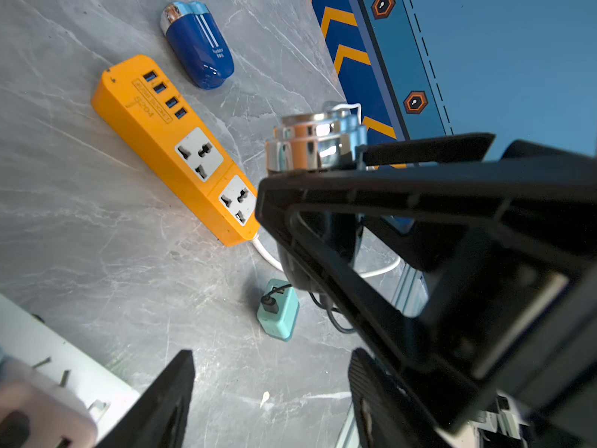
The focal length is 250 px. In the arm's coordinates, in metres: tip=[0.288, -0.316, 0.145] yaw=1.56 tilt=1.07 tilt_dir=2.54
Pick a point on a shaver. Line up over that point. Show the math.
Shaver: at (312, 143)
Spot straight below the gripper: (146, 342)
Offset right in the image ≈ -0.017 m, ignoring height (the point only appears right of the landing spot because of the viewpoint)
Offset up in the image ≈ 0.066 m
Image right, in the arm's axes = (cos(yaw), sin(yaw)) = (cos(1.56), sin(1.56)) = (0.011, 1.000)
Image up, in the arm's axes = (-sin(yaw), cos(yaw)) = (-1.000, 0.011)
Move = offset right × image right + offset up × image up = -0.017 × (0.011, 1.000) + 0.066 × (-1.000, 0.011) = (-0.066, -0.016) m
New position = tip + move = (0.288, -0.316) + (-0.066, -0.016) = (0.222, -0.332) m
Distance to move = √((-0.066)² + (-0.016)²) = 0.068 m
Already lined up (within 0.02 m)? 0.068 ≥ 0.02, so no
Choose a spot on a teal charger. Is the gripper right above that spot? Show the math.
Teal charger: at (278, 310)
Spot straight below the gripper: (146, 342)
Offset right in the image ≈ 0.109 m
Offset up in the image ≈ 0.022 m
Image right, in the arm's axes = (cos(yaw), sin(yaw)) = (cos(1.56), sin(1.56)) = (0.011, 1.000)
Image up, in the arm's axes = (-sin(yaw), cos(yaw)) = (-1.000, 0.011)
Move = offset right × image right + offset up × image up = 0.109 × (0.011, 1.000) + 0.022 × (-1.000, 0.011) = (-0.021, 0.109) m
New position = tip + move = (0.288, -0.316) + (-0.021, 0.109) = (0.267, -0.207) m
Distance to move = √((-0.021)² + 0.109²) = 0.111 m
Lined up (within 0.02 m)? 0.111 ≥ 0.02, so no
